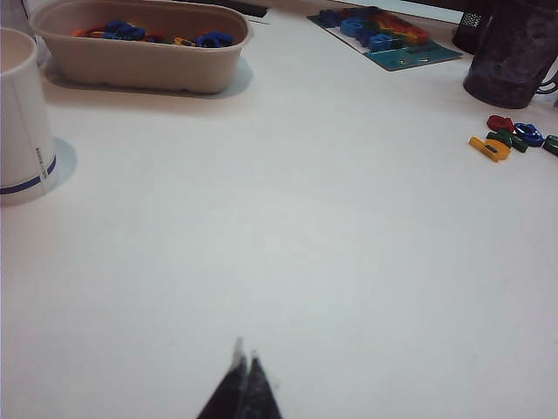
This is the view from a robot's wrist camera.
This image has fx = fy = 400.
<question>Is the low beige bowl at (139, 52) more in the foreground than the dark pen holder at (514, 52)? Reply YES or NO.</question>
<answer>YES</answer>
